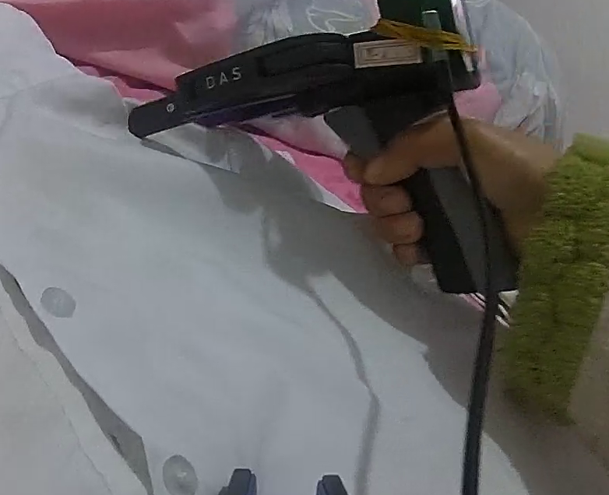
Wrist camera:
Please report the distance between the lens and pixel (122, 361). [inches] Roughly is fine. In camera coordinates, pixel (122, 361) has a depth of 6 inches.
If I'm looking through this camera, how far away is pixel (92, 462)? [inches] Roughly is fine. The distance from the camera to pixel (92, 462) is 5 inches.
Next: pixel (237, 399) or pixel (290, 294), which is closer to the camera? Comparing pixel (237, 399) and pixel (290, 294), the smaller distance from the camera belongs to pixel (237, 399).
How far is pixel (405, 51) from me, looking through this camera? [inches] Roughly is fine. In this image, the depth of pixel (405, 51) is roughly 9 inches.
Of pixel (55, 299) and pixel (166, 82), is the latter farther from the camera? yes
